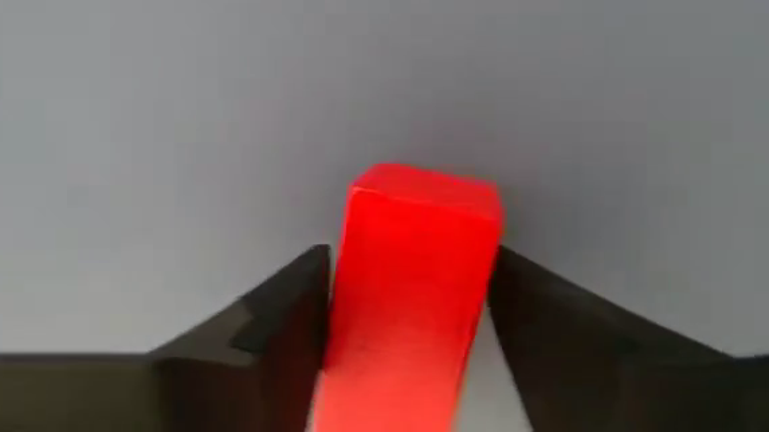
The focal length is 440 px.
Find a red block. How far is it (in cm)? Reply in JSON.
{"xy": [423, 224], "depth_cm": 8.3}
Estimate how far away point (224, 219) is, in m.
0.12
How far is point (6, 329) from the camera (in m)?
0.15
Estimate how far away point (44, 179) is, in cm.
13.3
